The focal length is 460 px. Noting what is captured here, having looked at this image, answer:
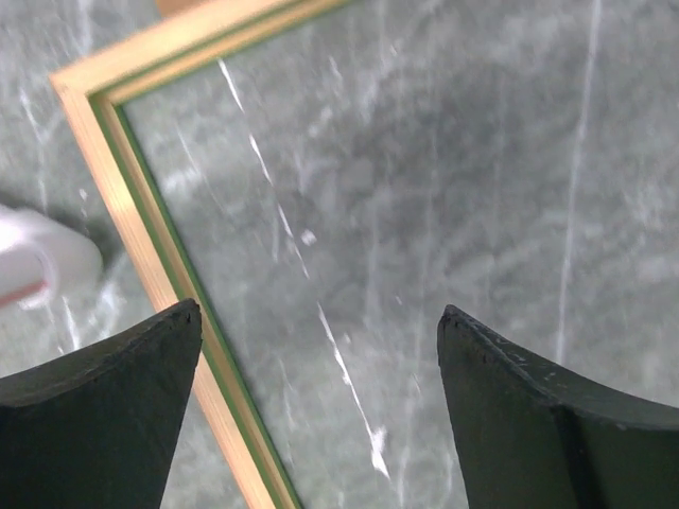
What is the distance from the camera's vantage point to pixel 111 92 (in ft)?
0.767

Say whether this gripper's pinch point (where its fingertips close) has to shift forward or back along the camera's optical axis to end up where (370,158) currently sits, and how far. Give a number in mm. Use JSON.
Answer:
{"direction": "forward", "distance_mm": 93}

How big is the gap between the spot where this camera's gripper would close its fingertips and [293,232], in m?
0.108

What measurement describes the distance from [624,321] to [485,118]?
135 millimetres

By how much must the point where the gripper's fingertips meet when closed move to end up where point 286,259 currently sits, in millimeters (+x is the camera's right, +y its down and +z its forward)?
(-23, -16, 105)

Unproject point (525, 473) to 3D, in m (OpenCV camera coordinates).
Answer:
(0.033, 0.038, 0.079)

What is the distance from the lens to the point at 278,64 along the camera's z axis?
236 millimetres

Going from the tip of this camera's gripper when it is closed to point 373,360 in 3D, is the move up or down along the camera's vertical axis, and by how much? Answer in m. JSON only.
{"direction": "down", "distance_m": 0.042}

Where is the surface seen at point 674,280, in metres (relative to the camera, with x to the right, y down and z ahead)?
(0.180, 0.014, 0.245)

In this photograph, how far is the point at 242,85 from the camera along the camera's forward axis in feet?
0.783

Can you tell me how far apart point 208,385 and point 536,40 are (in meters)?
0.246

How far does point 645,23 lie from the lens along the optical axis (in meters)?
0.224

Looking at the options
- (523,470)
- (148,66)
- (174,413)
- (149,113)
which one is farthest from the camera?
(149,113)

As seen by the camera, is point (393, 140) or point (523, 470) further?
point (393, 140)

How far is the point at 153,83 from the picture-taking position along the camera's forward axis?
0.235 meters

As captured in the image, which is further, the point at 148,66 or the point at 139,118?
the point at 139,118

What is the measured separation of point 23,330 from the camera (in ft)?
0.884

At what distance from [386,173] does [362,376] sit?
0.116 meters

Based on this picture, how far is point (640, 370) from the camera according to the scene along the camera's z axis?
0.254m

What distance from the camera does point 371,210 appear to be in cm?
24.7

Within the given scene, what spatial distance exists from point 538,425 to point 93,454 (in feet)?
0.260

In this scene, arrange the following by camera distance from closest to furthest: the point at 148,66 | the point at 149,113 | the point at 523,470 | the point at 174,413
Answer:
the point at 523,470 < the point at 174,413 < the point at 148,66 < the point at 149,113

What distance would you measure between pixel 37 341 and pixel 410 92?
25.8 centimetres

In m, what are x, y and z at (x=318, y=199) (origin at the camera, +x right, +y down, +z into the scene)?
(-0.011, -0.029, 0.247)

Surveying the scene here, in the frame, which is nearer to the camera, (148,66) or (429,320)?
(148,66)

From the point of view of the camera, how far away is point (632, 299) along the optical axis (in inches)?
9.75

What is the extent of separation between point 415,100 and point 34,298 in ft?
0.677
